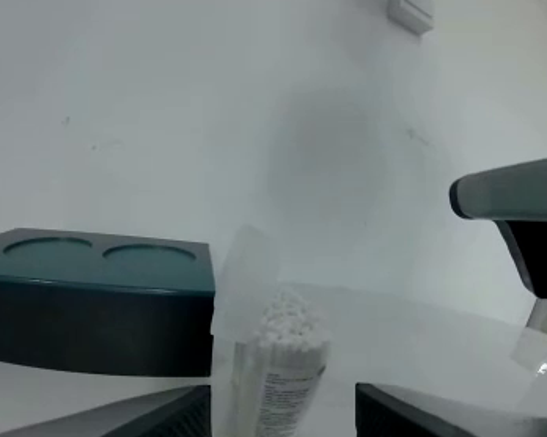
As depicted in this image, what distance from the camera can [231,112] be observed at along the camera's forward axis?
34.7 cm

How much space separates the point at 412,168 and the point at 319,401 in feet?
1.411

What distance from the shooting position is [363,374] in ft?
0.573

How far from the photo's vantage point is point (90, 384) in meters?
0.115

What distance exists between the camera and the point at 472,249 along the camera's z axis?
47.7 cm

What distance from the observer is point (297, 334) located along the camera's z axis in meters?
0.098

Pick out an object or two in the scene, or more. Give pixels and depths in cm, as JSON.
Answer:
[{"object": "container", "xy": [71, 293], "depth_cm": 11.7}]

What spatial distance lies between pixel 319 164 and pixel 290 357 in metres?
0.334

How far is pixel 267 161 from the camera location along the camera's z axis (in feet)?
1.196

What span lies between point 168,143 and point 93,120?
0.122 metres

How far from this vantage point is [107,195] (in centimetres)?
32.0

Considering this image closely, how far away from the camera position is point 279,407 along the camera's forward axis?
3.49 inches

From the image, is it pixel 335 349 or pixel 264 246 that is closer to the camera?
pixel 335 349

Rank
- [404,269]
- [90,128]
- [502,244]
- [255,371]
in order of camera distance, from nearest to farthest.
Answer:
[255,371] → [90,128] → [404,269] → [502,244]

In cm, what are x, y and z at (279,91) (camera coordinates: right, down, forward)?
(0.6, -19.4, 35.7)

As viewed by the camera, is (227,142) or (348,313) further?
(227,142)

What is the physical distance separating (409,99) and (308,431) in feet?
1.708

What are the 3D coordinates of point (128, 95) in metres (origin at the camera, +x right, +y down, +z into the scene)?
(-0.208, -0.186, 0.314)
